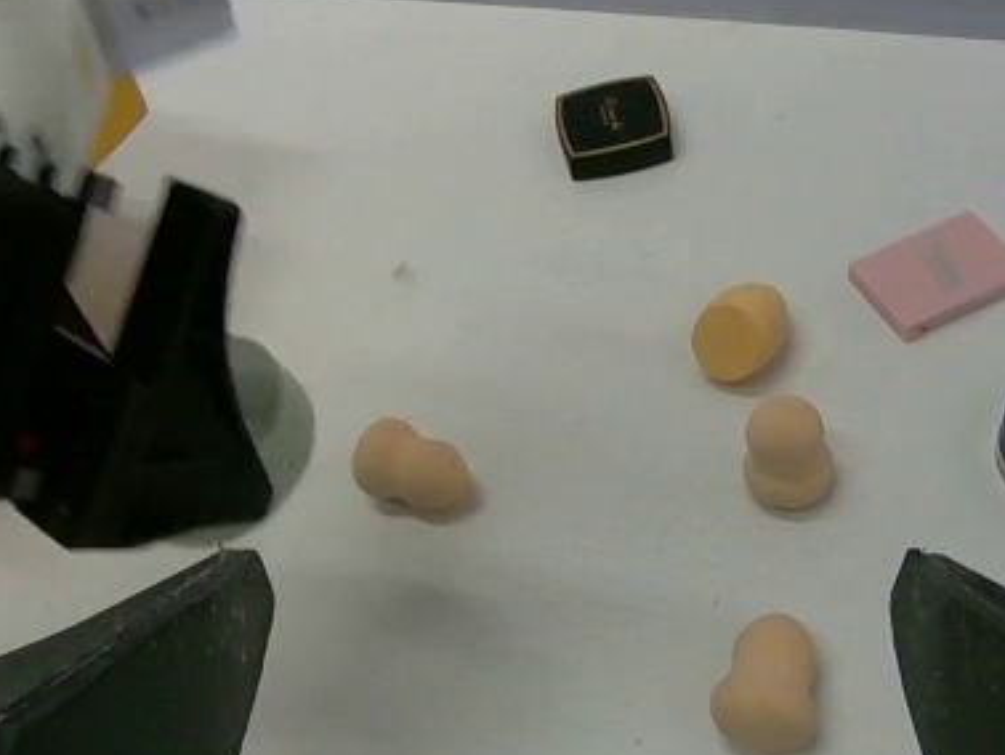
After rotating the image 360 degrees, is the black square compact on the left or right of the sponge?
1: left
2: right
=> 1
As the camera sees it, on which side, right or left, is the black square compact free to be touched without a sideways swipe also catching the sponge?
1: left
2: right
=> 1
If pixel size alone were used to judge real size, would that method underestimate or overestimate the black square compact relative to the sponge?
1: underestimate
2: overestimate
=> 1
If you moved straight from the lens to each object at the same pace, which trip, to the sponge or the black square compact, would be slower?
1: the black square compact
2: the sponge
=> 1
